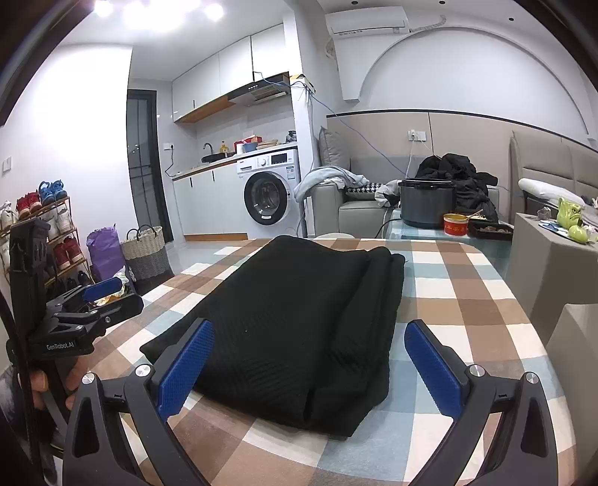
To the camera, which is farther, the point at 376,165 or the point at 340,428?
the point at 376,165

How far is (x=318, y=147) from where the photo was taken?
7.610ft

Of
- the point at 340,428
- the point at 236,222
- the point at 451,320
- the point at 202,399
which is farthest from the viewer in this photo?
the point at 236,222

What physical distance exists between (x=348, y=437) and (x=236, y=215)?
2878 millimetres

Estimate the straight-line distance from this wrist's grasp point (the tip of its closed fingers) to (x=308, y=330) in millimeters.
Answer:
114

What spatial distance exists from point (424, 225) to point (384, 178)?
5.348 feet

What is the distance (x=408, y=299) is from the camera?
12.89 inches

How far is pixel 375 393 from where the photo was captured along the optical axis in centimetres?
17.6

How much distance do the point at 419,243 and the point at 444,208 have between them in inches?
24.12

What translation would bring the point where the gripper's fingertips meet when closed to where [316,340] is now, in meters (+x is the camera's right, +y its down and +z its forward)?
(0.007, 0.049, 0.090)

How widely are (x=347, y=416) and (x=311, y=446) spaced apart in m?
0.041

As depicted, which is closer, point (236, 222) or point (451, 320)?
point (451, 320)

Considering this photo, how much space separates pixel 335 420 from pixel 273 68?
2999 mm

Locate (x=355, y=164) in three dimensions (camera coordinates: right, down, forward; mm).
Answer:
(569, -1115, 2584)

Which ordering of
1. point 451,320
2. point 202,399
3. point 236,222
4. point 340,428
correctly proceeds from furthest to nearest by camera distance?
point 236,222
point 451,320
point 202,399
point 340,428

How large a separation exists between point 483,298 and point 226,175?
2.881 meters

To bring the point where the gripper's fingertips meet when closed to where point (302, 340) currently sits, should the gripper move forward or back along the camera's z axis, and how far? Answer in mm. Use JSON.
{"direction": "forward", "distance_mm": 92}

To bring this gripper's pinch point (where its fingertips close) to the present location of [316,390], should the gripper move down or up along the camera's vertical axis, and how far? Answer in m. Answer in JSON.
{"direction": "down", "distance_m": 0.077}

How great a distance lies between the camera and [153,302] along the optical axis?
0.386 metres

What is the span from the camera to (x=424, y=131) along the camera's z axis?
212.7 cm

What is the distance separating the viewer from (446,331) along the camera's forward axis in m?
0.244

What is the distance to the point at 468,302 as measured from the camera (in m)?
0.290

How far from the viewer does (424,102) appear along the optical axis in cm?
197.7

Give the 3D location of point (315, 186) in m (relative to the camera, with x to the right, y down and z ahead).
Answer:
(0.060, -0.631, 2.009)

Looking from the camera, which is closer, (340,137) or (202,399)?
(202,399)

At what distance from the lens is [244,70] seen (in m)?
2.109

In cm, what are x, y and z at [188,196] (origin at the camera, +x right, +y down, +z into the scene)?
(-177.7, -87.3, 294.5)
